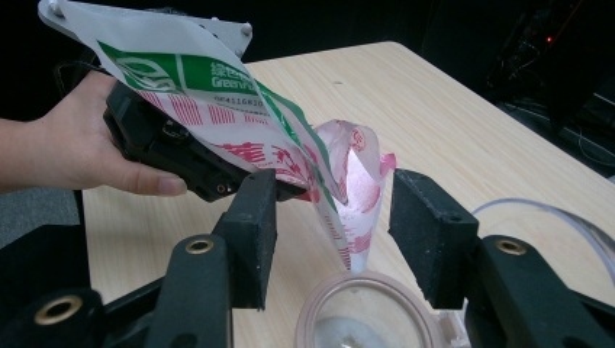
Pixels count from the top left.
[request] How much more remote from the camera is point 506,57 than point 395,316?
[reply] Approximately 55.6 inches.
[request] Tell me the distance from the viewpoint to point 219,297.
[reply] Approximately 2.2 inches.
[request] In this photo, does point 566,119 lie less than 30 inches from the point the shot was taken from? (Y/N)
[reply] N.
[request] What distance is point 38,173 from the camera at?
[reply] Approximately 7.9 inches.
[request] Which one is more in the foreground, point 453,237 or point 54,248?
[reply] Point 453,237.
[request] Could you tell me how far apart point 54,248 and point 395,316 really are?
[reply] Approximately 14.3 inches.
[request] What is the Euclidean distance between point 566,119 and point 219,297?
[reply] Approximately 68.2 inches.
